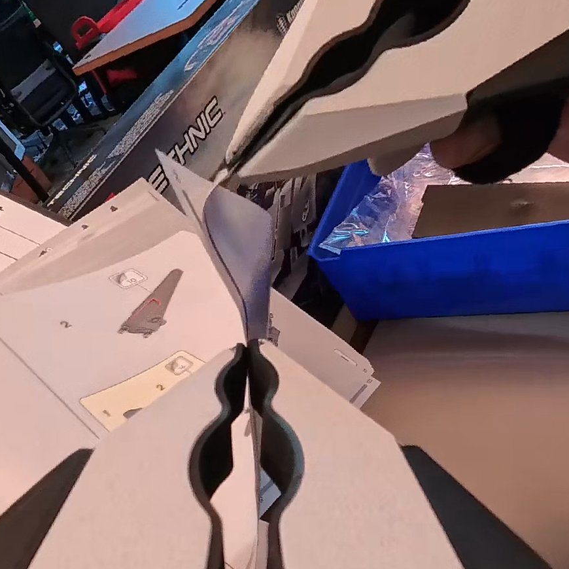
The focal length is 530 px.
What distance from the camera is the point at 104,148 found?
16.65 inches

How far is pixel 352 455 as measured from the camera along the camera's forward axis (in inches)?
3.51

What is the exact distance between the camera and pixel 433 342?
0.50 m

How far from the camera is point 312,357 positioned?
331 mm

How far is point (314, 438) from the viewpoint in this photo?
9.4cm

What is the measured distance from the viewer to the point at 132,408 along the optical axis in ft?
0.73

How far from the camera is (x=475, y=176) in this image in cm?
20.3

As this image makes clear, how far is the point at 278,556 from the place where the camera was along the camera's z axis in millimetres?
67

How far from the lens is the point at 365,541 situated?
0.232 ft
